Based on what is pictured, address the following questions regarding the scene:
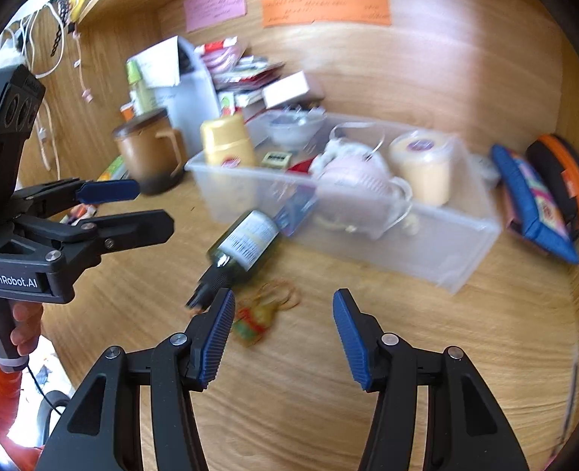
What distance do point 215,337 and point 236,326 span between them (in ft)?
0.22

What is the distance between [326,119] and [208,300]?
0.24m

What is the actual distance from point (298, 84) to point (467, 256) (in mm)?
295

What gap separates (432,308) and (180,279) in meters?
0.22

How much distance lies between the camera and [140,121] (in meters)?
0.23

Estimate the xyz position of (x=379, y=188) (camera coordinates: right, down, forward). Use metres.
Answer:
(0.063, -0.033, 0.153)

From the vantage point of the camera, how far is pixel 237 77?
10.30 inches

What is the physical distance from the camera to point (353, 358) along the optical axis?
0.08 m

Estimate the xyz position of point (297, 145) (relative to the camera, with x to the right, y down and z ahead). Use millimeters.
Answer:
(13, -133, 326)

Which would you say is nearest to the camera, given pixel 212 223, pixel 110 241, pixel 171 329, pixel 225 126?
pixel 110 241

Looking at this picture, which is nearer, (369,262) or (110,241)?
(110,241)

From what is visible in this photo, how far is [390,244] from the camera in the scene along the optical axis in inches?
6.32

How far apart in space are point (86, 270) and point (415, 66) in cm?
53.2

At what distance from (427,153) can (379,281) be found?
0.13 metres

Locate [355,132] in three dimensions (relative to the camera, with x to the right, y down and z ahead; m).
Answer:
(0.078, -0.120, 0.245)

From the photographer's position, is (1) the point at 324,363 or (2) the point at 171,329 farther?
(2) the point at 171,329

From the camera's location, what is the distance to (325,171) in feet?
0.57

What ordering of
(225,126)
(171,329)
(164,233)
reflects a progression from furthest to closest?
(225,126)
(171,329)
(164,233)

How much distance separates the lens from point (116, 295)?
181mm

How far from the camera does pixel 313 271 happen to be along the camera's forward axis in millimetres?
191

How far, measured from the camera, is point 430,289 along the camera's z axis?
0.17 metres

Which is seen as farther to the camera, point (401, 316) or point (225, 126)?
point (225, 126)

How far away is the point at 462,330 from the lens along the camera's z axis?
0.439 feet
